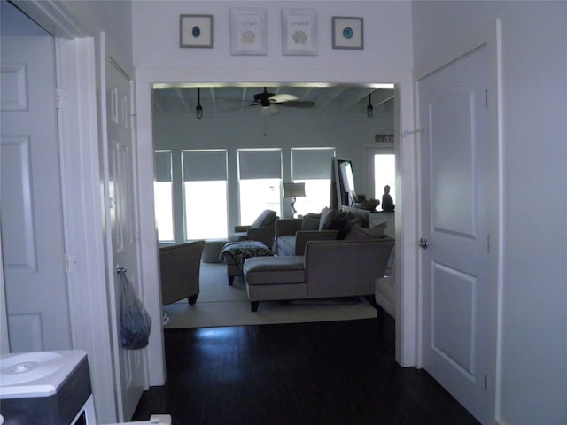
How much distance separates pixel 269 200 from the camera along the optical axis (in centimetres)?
837

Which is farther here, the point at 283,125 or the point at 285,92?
the point at 283,125

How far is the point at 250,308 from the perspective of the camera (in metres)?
4.51

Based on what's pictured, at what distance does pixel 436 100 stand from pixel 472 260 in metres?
1.02

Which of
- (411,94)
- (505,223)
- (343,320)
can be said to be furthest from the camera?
(343,320)

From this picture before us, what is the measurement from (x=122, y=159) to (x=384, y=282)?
2.30 meters

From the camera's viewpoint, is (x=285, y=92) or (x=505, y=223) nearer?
(x=505, y=223)

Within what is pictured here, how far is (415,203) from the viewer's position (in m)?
2.90

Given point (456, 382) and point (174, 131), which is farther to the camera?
point (174, 131)

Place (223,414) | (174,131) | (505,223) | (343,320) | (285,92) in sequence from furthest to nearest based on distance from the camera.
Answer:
(174,131) > (285,92) > (343,320) > (223,414) > (505,223)

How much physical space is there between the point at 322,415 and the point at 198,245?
248 centimetres

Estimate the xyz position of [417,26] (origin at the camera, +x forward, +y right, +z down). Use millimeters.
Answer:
(2779, 899, -1249)

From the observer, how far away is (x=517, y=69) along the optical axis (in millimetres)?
1848

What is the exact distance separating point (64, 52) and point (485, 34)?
1978 mm

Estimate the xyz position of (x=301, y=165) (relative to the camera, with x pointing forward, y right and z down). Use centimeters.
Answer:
(833, 36, -95)

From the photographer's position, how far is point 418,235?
289 cm

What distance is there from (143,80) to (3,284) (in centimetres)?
166

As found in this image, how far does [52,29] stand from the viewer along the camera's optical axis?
5.59 ft

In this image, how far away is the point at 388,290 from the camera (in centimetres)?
338

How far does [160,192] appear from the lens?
8180 millimetres

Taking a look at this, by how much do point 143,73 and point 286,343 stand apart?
237 cm

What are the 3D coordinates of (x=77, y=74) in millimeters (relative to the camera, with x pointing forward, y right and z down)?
(1860, -924, -618)

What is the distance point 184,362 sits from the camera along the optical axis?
10.3 ft
